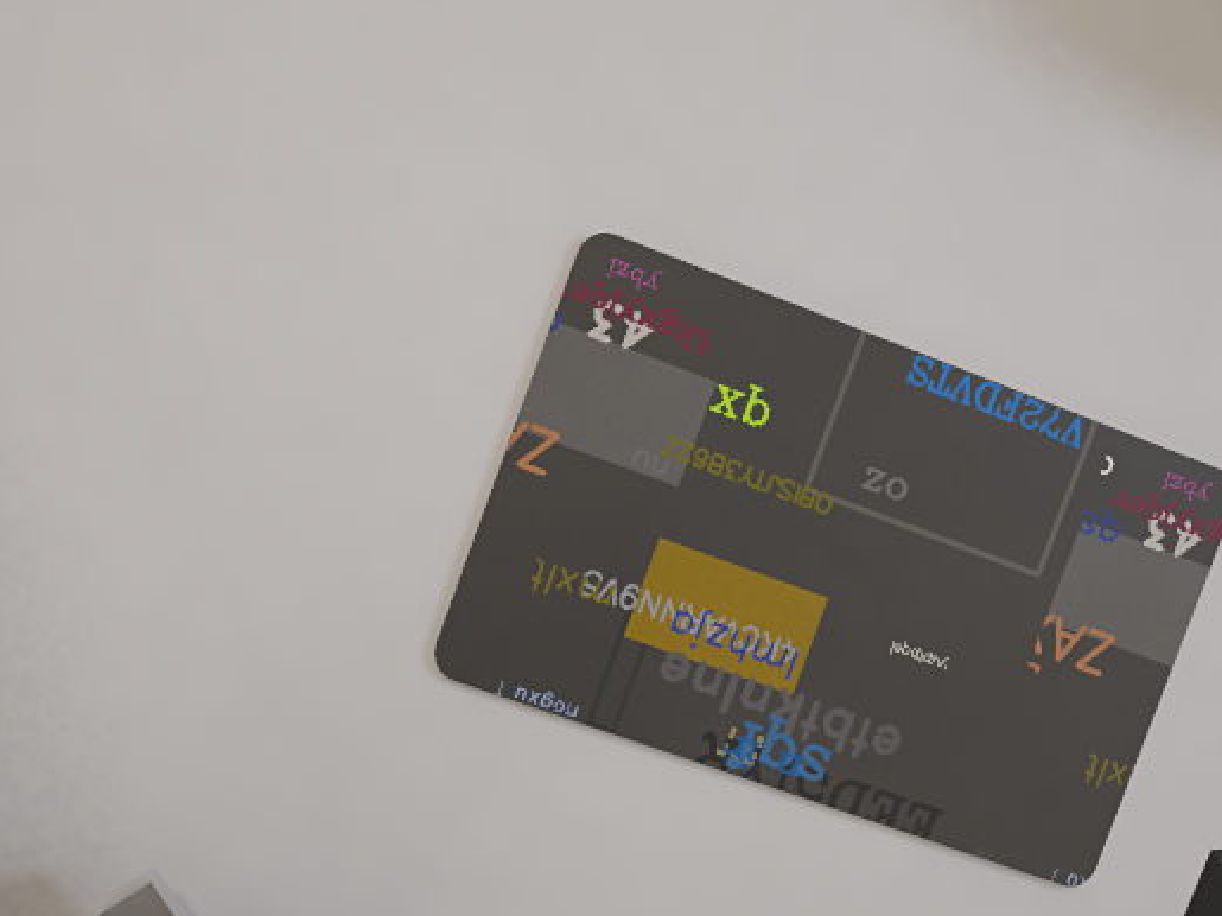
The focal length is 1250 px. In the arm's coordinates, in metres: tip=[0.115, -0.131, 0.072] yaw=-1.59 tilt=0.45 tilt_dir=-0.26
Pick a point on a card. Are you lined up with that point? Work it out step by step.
Card: at (831, 565)
Spot straight below the gripper: (448, 717)
Offset right in the picture ≈ 0.045 m
Offset up in the picture ≈ 0.018 m
Picture right, in the arm's axes = (cos(yaw), sin(yaw)) = (cos(-1.59), sin(-1.59)) = (-0.019, -1.000)
Picture up, in the arm's axes = (-sin(yaw), cos(yaw)) = (1.000, -0.019)
Move = offset right × picture right + offset up × picture up = 0.045 × (-0.019, -1.000) + 0.018 × (1.000, -0.019) = (0.017, -0.045) m
Target = tip + move = (0.115, -0.131) + (0.017, -0.045) = (0.132, -0.176) m
Distance to move = √(0.017² + (-0.045)²) = 0.048 m
Lined up (within 0.02 m)? 0.048 ≥ 0.02, so no
